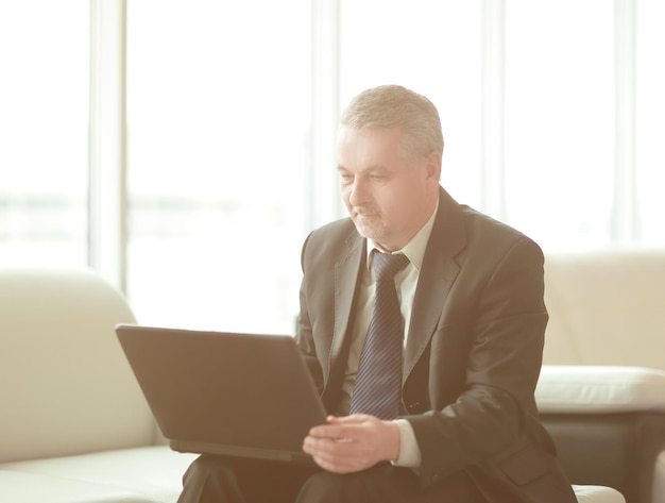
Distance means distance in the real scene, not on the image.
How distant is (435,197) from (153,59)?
6.16 feet

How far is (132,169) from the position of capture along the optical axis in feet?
12.1

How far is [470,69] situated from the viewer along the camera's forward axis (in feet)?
16.3

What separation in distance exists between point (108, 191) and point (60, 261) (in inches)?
11.4

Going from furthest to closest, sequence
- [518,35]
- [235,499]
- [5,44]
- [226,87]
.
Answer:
[518,35] → [226,87] → [5,44] → [235,499]

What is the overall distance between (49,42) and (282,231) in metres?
1.26

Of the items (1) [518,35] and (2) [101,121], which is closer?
(2) [101,121]

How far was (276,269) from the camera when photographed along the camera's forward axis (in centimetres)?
421

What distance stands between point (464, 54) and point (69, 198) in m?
2.21

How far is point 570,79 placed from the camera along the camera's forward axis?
5.26 m

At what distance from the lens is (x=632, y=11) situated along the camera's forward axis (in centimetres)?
535

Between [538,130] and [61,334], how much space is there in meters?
3.06

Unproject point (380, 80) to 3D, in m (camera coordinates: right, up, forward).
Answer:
(0.21, 0.76, 4.61)

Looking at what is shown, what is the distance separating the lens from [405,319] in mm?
2150

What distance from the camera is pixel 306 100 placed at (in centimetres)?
438

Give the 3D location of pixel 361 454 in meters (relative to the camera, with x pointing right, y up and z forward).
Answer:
(0.05, -0.34, 1.75)

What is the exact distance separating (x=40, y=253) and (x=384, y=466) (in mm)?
1973

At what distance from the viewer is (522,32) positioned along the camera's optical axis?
5.12 meters

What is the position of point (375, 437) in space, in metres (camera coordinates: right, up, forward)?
(0.07, -0.32, 1.77)

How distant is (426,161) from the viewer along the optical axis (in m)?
2.11

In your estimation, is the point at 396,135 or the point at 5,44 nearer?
the point at 396,135

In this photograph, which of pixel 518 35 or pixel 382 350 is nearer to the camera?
pixel 382 350

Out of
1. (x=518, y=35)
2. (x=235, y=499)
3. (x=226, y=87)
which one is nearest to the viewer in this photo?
(x=235, y=499)
